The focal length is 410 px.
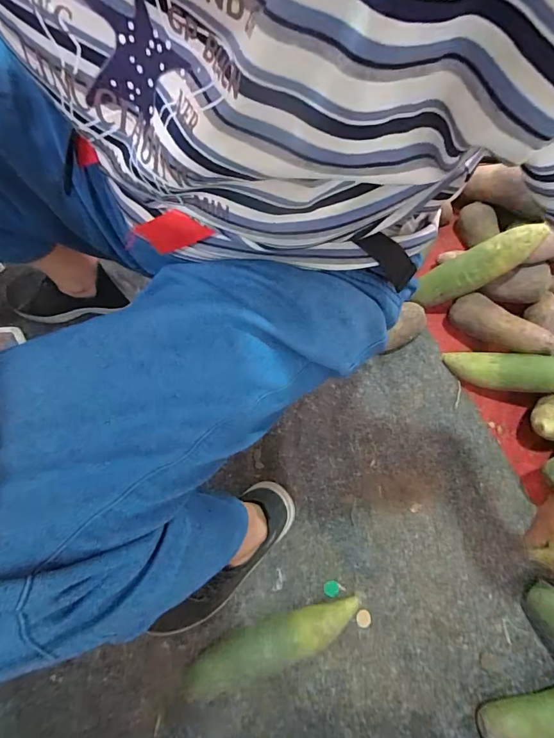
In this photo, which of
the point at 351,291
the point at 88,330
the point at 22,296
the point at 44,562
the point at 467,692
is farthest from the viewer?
the point at 22,296

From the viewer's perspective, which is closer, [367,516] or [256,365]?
[256,365]

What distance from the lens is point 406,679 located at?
0.521 m

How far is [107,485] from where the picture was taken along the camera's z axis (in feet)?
0.644

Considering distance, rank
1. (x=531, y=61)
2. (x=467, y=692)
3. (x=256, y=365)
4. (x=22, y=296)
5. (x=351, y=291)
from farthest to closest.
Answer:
(x=22, y=296) > (x=467, y=692) > (x=351, y=291) > (x=256, y=365) > (x=531, y=61)

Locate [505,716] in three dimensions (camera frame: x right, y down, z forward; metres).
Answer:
(0.274, 0.417, 0.488)

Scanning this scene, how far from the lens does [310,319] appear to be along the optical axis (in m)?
0.286

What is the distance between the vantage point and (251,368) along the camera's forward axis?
0.870 ft

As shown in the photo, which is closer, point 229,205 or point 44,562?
point 44,562

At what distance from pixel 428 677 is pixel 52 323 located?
78.1cm

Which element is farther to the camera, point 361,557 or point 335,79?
point 361,557

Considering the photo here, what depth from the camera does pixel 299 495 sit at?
600 mm

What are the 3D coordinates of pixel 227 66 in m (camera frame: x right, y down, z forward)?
(-0.019, -0.119, 0.160)

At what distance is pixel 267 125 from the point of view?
0.160 m

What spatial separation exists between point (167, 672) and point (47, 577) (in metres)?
0.457

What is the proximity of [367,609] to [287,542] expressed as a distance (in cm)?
13.6

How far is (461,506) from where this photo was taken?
1.974 ft

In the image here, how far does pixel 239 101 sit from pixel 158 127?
66 millimetres

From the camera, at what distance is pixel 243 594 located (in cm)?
54.4

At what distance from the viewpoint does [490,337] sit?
2.108 feet

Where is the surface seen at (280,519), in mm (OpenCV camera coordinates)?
(5, 203, 548)

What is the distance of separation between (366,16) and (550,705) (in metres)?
0.689

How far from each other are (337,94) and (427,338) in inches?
23.40
